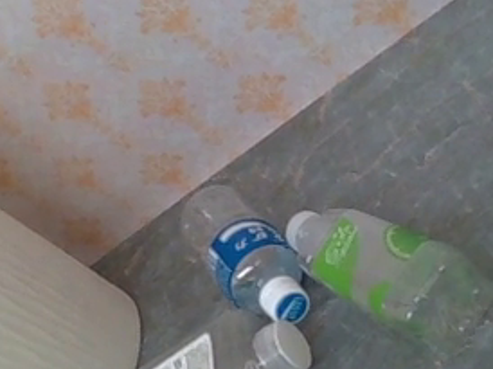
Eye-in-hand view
In camera-relative terms, what left/right, up/down and forward/back movement carries the green-label bottle near x=385, y=269 to the position of the blue-label bottle near x=240, y=251?
Left by 0.084 m, then up by 0.008 m, then forward by 0.112 m
Can you confirm whether the green-label bottle near x=385, y=269 is wider than 0.09 m? (yes/no)
No
